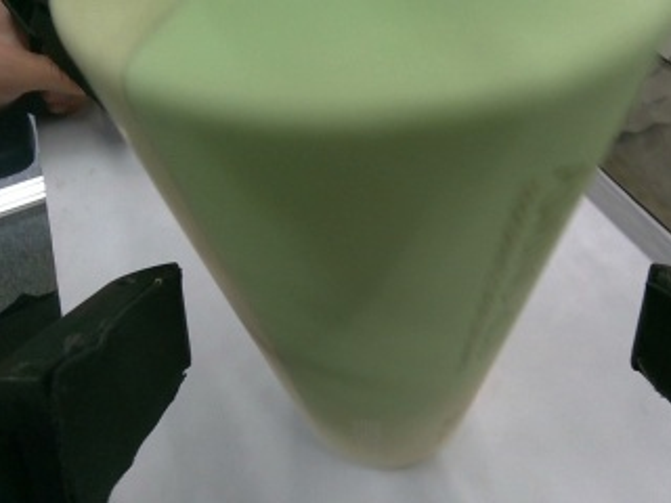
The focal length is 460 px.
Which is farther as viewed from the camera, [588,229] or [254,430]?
[588,229]

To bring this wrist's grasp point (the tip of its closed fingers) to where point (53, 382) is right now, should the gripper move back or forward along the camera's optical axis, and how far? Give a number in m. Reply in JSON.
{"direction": "back", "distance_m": 0.053}

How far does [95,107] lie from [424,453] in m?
0.325

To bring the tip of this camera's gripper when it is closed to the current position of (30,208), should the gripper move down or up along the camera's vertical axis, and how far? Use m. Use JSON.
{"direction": "up", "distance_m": 0.103}

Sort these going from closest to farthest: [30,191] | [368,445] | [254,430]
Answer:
1. [368,445]
2. [254,430]
3. [30,191]

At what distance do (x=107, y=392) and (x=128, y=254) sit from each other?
21.5 cm

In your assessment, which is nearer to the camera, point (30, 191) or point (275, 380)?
point (275, 380)

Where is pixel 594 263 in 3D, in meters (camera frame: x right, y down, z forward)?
(0.135, 0.006, 0.228)

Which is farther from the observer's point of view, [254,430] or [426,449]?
[254,430]

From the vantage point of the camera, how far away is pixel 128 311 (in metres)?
0.074

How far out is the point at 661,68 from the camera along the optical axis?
0.645 feet

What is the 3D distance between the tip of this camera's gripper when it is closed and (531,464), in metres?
0.124

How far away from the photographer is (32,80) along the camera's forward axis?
0.270 m

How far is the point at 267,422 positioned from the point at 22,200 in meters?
1.044

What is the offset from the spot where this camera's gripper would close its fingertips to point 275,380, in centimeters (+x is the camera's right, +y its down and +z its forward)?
(-4.4, 5.3, 10.2)

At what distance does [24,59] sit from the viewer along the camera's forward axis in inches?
10.39

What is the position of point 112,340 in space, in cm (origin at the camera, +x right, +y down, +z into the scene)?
(-3.2, 1.3, 6.9)

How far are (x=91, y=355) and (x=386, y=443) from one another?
11.4 centimetres

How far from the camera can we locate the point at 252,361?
0.220 metres

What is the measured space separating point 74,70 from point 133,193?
3.00 inches

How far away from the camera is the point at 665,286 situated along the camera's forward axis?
7.5cm

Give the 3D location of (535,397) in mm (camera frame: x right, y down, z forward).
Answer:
(89, 64, 195)

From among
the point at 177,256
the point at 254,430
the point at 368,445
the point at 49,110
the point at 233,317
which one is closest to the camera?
the point at 368,445

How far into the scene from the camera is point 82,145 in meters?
0.321

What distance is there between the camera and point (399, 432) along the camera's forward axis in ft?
0.473

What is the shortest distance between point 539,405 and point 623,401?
0.037 meters

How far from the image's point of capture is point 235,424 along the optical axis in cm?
20.4
